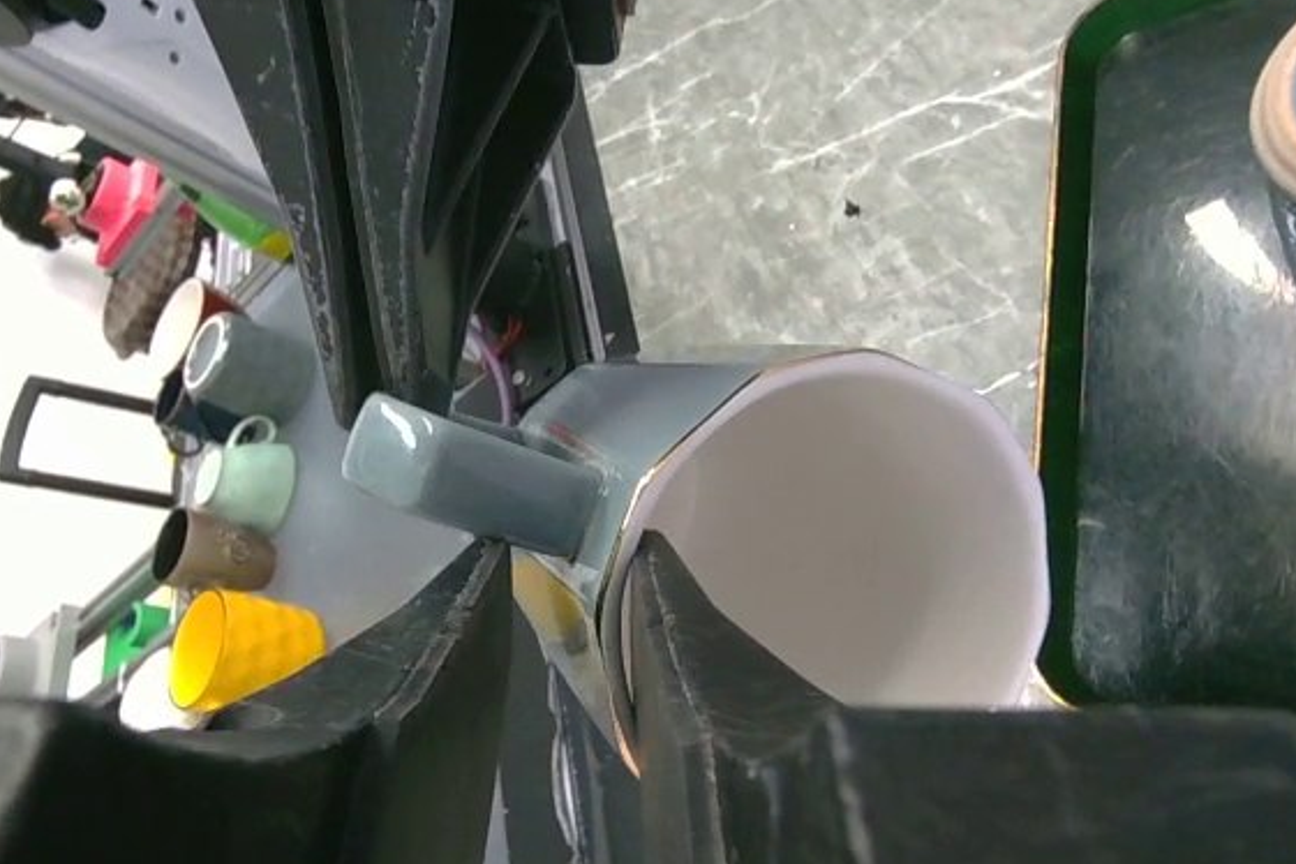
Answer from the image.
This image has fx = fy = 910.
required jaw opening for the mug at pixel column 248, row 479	76 mm.
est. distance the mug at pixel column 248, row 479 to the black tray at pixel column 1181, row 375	690 mm.
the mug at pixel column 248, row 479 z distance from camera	785 mm.
